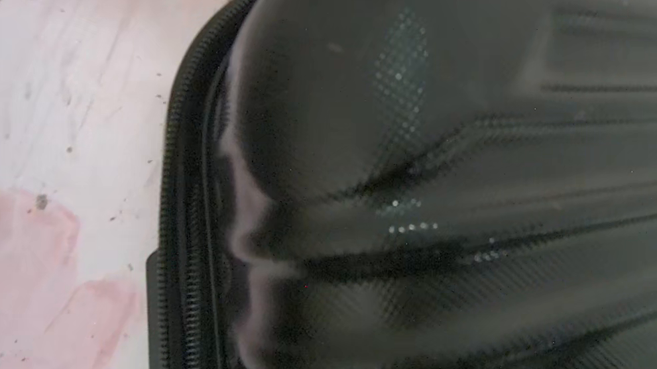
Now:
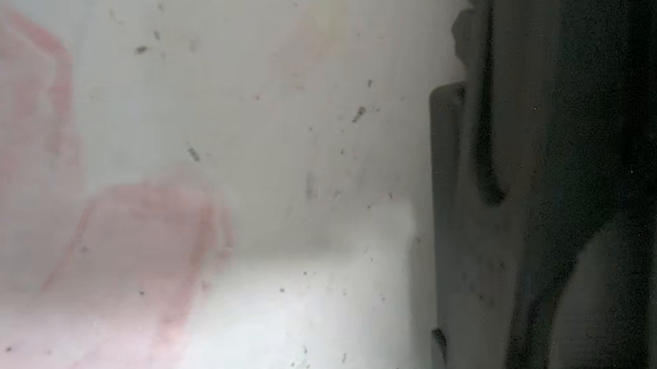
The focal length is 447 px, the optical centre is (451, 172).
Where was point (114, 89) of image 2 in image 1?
[90, 227]
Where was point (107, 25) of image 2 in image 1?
[92, 200]
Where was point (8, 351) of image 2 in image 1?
[16, 349]
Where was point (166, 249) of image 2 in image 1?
[101, 304]
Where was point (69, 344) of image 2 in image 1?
[44, 349]
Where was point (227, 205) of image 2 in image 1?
[136, 283]
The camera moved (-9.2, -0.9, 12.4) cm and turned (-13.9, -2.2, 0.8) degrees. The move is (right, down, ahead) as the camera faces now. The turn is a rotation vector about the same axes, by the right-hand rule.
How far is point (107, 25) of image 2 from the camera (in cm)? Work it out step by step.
Same point in image 1: (92, 200)
Lens distortion: small, but non-square pixels can throw off triangulation
Depth ≈ 9.0 cm
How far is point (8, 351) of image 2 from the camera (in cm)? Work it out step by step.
Same point in image 1: (16, 349)
Lens distortion: small, but non-square pixels can throw off triangulation
Depth ≈ 9.1 cm
